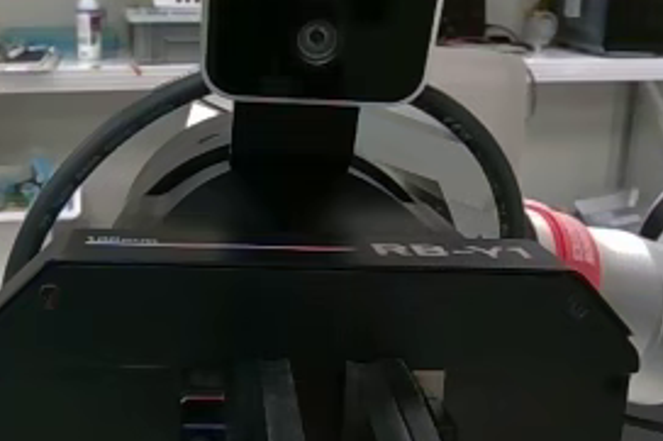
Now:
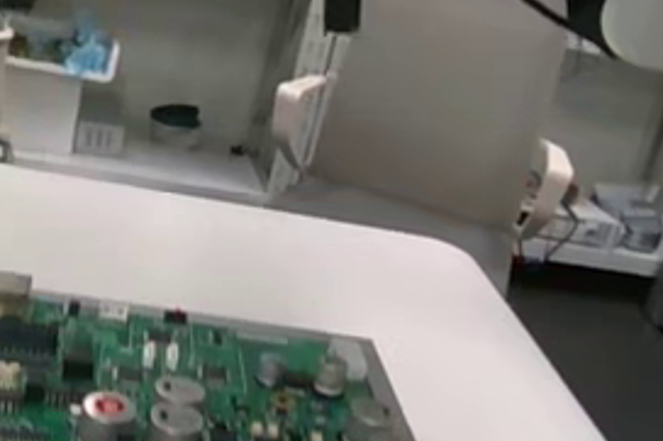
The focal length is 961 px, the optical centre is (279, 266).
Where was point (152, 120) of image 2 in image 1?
hidden
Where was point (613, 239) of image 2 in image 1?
hidden
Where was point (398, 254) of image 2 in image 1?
hidden
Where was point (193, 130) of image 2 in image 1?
hidden
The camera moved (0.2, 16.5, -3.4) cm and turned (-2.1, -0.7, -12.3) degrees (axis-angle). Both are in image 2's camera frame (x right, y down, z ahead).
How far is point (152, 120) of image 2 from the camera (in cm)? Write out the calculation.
In image 1: hidden, so can't triangulate
Depth: about 288.3 cm
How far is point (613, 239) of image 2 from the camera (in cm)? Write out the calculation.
In image 1: hidden, so can't triangulate
Depth: about 304.1 cm
